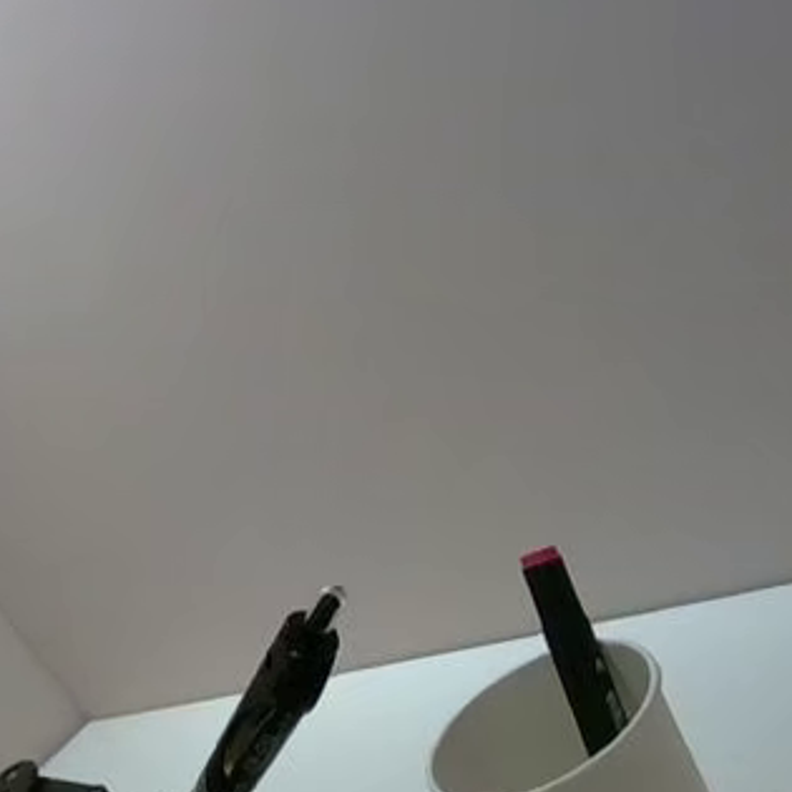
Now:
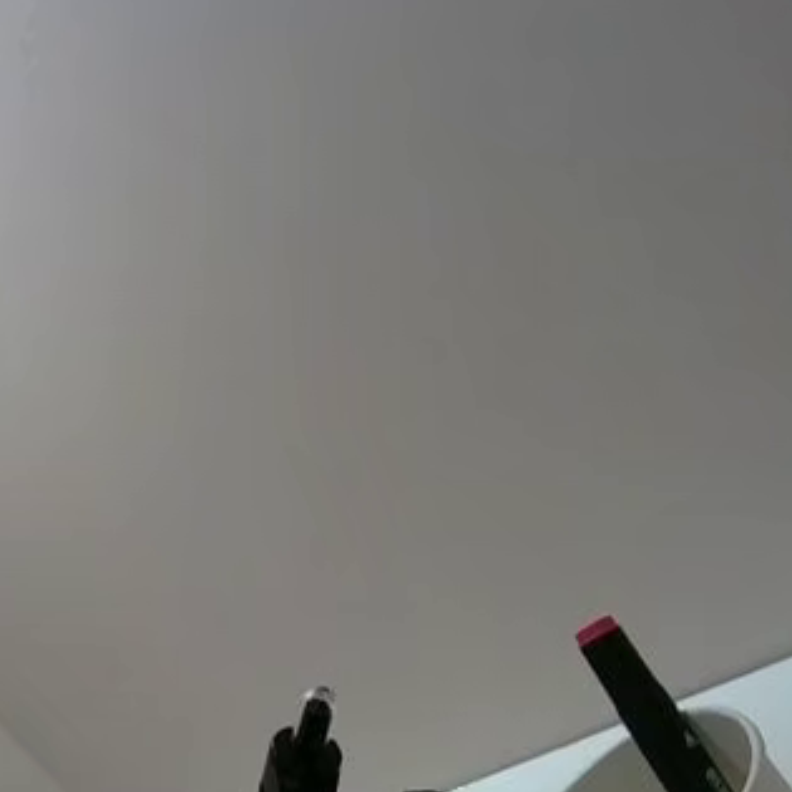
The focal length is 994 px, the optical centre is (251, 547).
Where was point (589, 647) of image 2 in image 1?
[531, 570]
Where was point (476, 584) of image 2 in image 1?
[428, 486]
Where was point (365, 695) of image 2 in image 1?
[303, 569]
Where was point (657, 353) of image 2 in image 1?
[642, 306]
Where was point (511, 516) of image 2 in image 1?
[474, 430]
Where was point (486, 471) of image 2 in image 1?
[460, 384]
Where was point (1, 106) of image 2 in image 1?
out of view
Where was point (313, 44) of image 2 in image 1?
out of view
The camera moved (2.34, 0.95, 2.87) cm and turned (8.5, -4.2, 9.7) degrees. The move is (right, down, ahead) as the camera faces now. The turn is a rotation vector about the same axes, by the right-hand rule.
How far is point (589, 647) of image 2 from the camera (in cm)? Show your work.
In image 1: (531, 570)
Lens distortion: small
Corrected for the turn = (531, 570) rotated by (-8.5, 4.2, -9.7) degrees = (627, 665)
Disparity in x = 627 − 589 = 38 px
Pixels from centre = 627 − 251 = 376 px
Depth = (focal length × move right − pixels from centre × move ahead) / disparity = (994 × 2.34 − 376 × 2.87) / 38 = (2325.96 − 1079.12) / 38 = 1246.84 / 38 = 32.8 cm
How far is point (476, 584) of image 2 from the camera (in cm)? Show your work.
In image 1: (428, 486)
Lens distortion: small
Corrected for the turn = (428, 486) rotated by (-8.5, 4.2, -9.7) degrees = (503, 598)
Disparity in x = 503 − 476 = 27 px
Pixels from centre = 503 − 251 = 252 px
Depth = (focal length × move right − pixels from centre × move ahead) / disparity = (994 × 2.34 − 252 × 2.87) / 27 = (2325.96 − 723.24) / 27 = 1602.72 / 27 = 59.4 cm
